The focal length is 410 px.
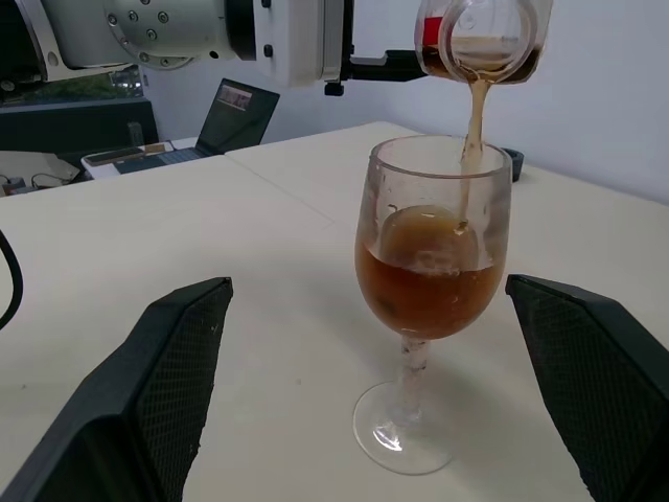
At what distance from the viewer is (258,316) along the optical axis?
0.354 meters

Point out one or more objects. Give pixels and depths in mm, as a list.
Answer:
- drink [428,298]: 186 mm

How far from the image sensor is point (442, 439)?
25.0cm

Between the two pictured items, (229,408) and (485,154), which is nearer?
(485,154)

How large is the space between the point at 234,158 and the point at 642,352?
2.383 ft

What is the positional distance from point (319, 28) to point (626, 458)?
0.190 m

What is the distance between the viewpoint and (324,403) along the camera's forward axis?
0.275 meters

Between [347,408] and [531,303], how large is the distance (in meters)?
0.202

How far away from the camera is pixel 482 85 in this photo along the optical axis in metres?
0.196

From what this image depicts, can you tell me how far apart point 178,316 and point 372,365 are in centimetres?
24.8

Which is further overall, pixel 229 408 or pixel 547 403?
pixel 229 408

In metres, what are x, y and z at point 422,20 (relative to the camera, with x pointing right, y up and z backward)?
(0.047, 0.115, -0.204)

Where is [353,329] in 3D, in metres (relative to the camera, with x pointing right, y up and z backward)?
(0.020, -0.064, -0.337)

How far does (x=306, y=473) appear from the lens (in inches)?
9.18

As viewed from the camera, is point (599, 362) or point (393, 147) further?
point (393, 147)

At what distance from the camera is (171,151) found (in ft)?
3.547

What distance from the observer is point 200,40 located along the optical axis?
0.244 meters

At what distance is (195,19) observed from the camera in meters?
0.238
